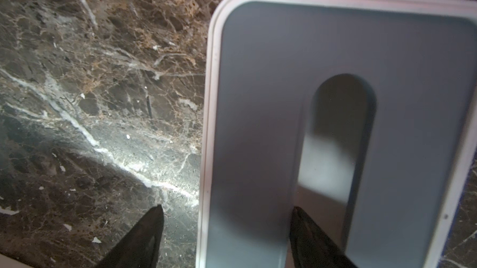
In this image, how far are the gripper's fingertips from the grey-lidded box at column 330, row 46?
0.091 m
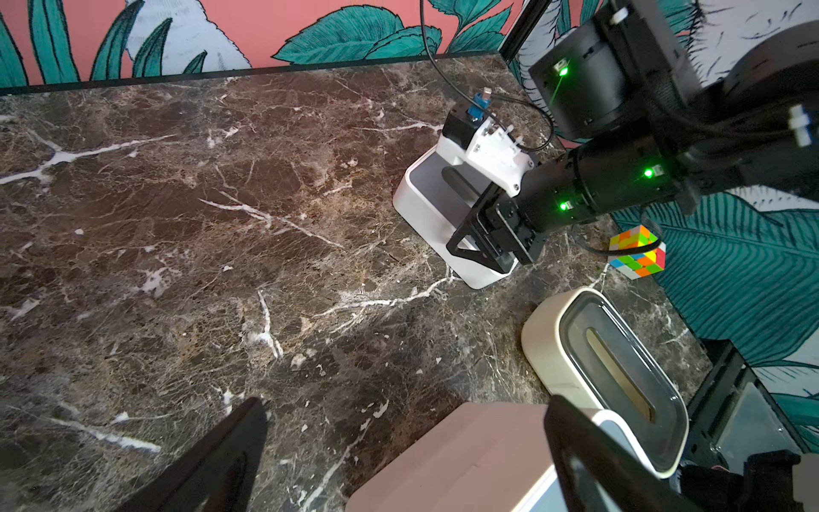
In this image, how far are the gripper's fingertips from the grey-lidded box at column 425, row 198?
0.285 m
